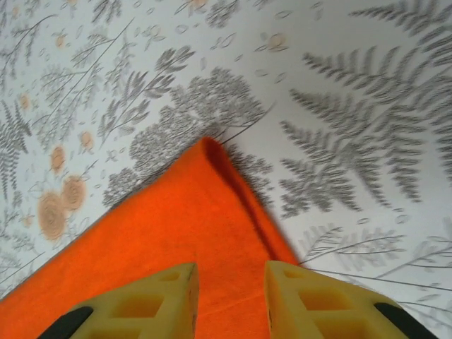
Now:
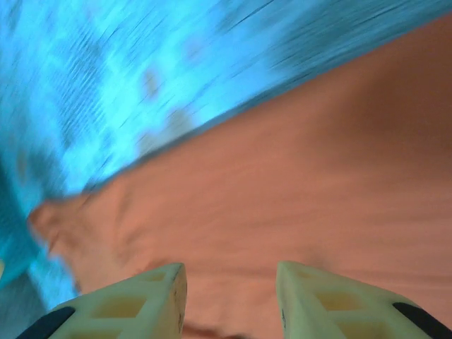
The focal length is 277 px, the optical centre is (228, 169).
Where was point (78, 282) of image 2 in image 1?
out of view
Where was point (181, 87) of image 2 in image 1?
[78, 162]
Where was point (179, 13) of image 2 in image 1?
[82, 116]
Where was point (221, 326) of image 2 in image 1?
out of view
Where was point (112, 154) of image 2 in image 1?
[19, 211]
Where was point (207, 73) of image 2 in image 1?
[94, 155]
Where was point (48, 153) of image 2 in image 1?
out of view
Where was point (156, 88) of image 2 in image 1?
[61, 162]
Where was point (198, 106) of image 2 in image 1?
[87, 177]
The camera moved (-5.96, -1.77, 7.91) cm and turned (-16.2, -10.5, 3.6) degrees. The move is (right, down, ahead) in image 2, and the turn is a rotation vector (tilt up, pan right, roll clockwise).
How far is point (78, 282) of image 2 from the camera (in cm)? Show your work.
Same point in image 1: out of view, so can't triangulate
Depth ≈ 40.9 cm
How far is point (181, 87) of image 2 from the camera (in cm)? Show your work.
Same point in image 1: (78, 162)
Lens distortion: small
Without the rotation = (78, 162) rotated by (16.2, 10.5, -3.6) degrees = (131, 92)
Disparity in x = 131 − 181 = -50 px
Pixels from centre = 131 − 228 = -97 px
Depth = (focal length × move right − pixels from centre × move ahead) ÷ disparity = (277 × (-5.96) − (-97) × 7.91) ÷ (-50) = (-1650.92 − (-767.27)) ÷ (-50) = -883.65 ÷ (-50) = 17.7 cm
